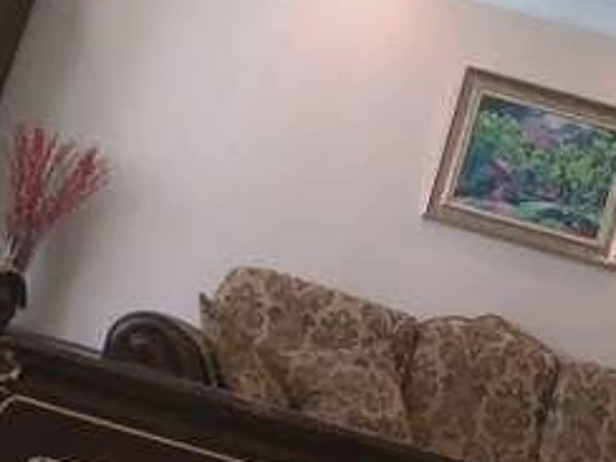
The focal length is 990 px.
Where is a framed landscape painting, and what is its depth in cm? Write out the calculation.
Pixel: (544, 165)
Edges: (521, 240), (561, 94)
Size in pixels = sqrt((561 - 521)**2 + (240 - 94)**2) = 151 px
True size ~ 61.7 cm
Distance = focal length * true size / size in pixels = 990 * 61.7 / 151 = 404.5 cm
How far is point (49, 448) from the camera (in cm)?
175.1
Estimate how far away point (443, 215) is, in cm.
390.8
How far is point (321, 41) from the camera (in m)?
4.01
